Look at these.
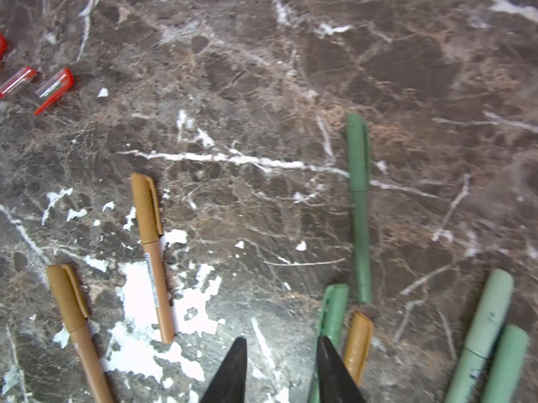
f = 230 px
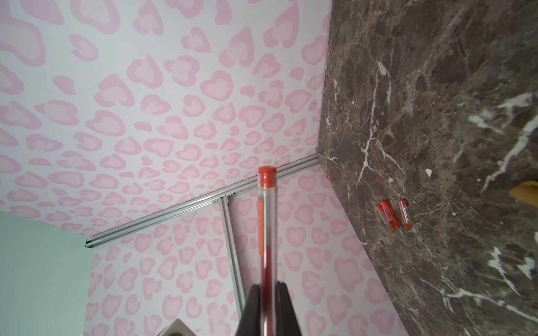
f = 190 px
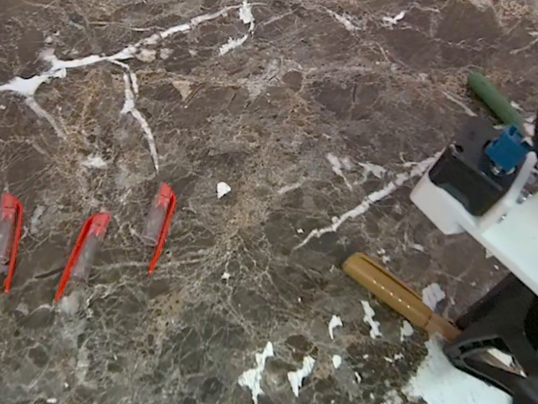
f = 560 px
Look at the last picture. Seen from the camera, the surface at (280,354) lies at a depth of 14 in.
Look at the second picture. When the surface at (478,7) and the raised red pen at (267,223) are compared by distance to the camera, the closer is the raised red pen at (267,223).
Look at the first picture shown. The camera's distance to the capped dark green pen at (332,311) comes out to 7 in.
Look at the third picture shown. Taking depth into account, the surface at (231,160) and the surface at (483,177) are 7 in apart.
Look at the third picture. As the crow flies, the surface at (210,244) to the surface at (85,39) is 6 in.
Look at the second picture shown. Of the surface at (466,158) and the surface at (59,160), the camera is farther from the surface at (59,160).
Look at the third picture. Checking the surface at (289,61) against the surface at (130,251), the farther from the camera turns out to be the surface at (289,61).
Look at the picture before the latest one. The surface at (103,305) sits 27 in from the camera.
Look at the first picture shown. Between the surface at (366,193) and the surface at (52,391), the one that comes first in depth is the surface at (366,193).
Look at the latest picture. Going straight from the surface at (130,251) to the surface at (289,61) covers 7 in.
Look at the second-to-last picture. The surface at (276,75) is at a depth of 18 in.
